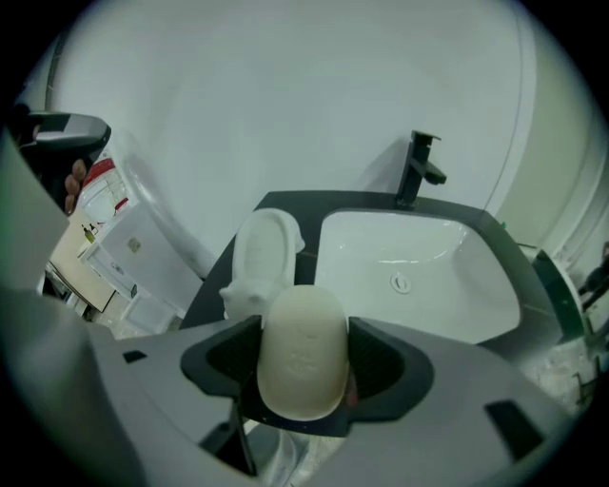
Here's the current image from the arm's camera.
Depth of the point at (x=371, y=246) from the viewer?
About 35.2 cm
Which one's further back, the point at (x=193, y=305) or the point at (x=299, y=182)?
The point at (x=299, y=182)
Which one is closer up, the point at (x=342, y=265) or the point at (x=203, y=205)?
The point at (x=342, y=265)
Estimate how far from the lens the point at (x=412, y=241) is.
About 32.5 cm
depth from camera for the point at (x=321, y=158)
About 33.9 cm
